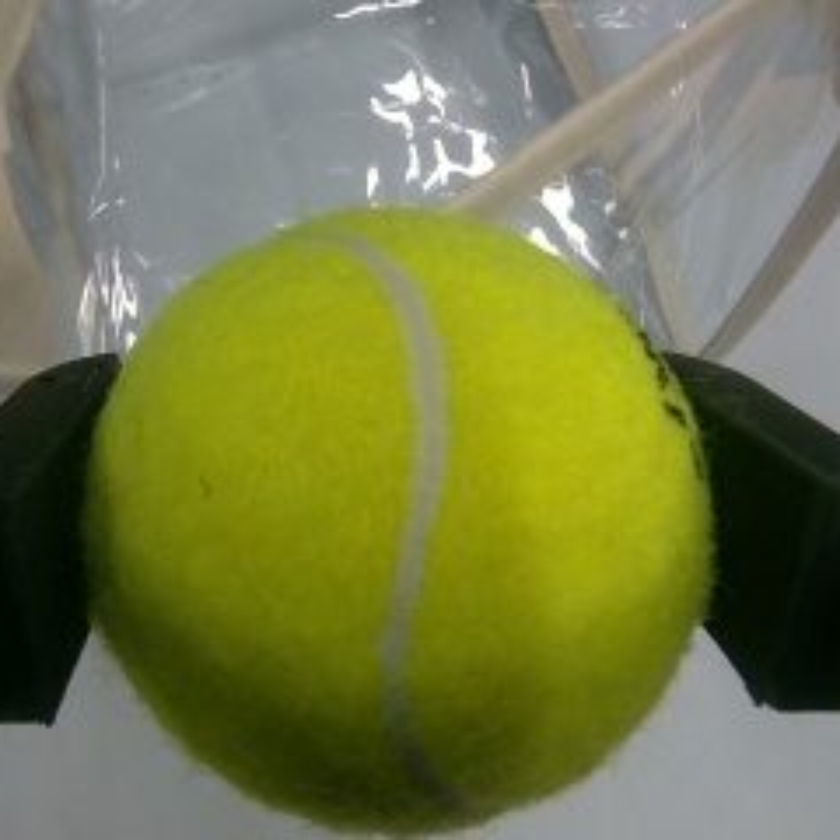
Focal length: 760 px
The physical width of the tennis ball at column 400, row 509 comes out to 64 millimeters.
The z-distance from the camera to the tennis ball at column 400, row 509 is 66 millimeters.
